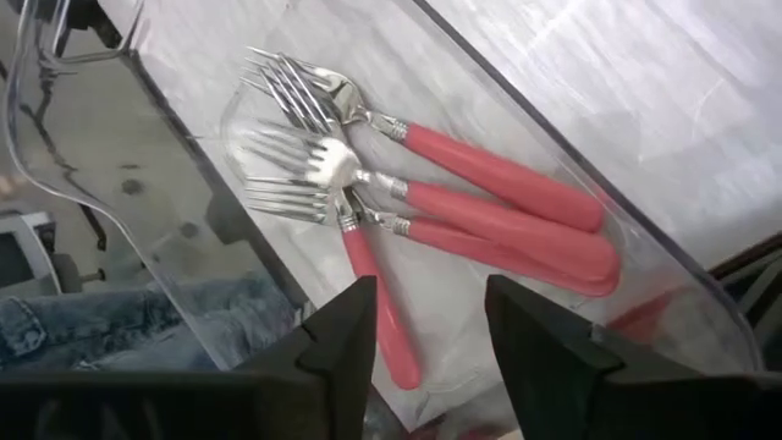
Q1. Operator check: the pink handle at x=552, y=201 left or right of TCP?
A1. right

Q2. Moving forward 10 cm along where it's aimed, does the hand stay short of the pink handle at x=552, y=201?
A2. no

